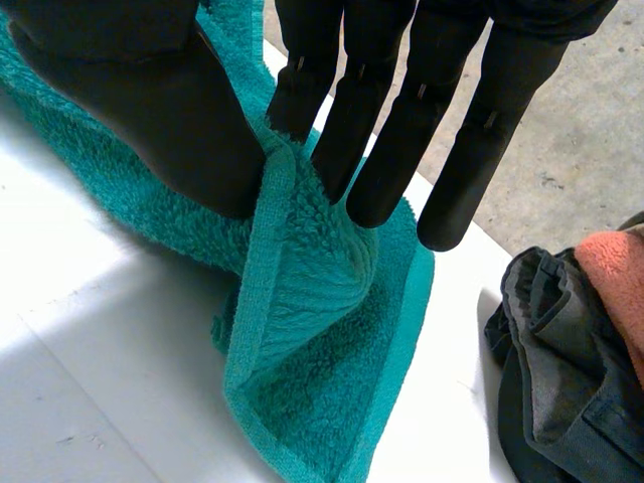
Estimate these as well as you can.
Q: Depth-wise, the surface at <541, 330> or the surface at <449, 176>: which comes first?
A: surface at <449, 176>
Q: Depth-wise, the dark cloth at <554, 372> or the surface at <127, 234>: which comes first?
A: surface at <127, 234>
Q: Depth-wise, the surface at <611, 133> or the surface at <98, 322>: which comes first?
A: surface at <98, 322>
